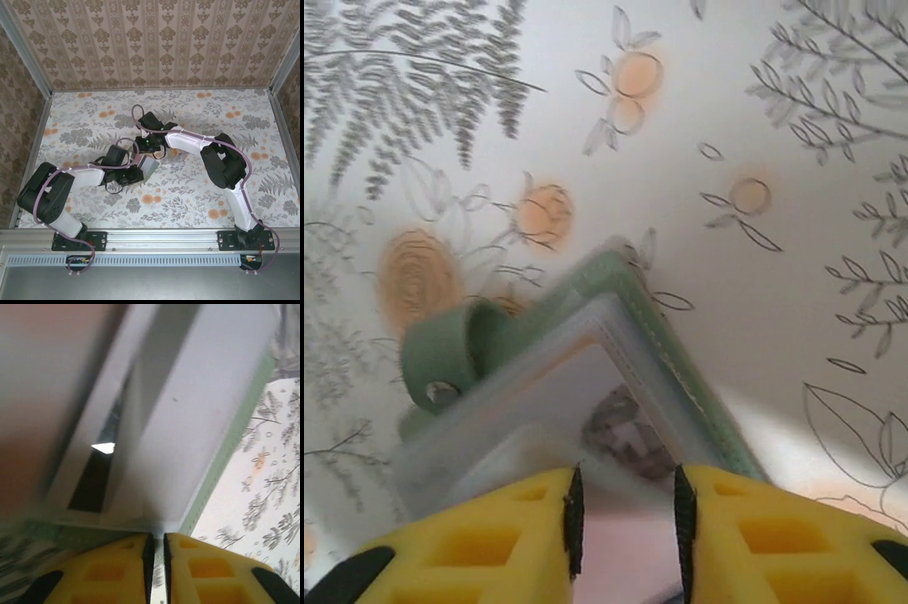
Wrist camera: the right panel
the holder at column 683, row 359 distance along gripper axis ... 4 cm
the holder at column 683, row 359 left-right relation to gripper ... right
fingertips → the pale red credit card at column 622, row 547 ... 4 cm
